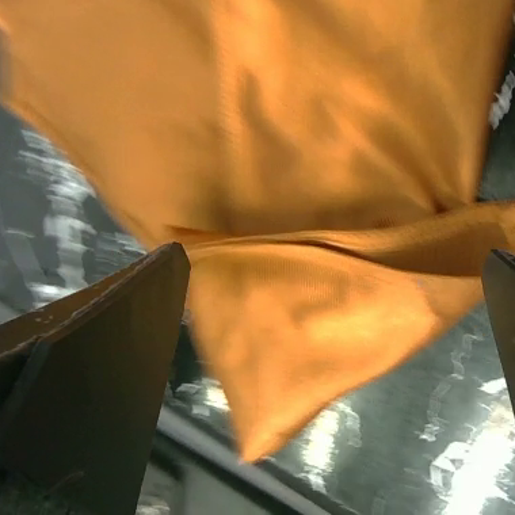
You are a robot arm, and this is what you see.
To grasp the large orange-brown soft cloth napkin located at (263, 48), the jaws have to slide left.
The approach-axis offset between the TCP and the large orange-brown soft cloth napkin located at (263, 48) is 0.087 m.
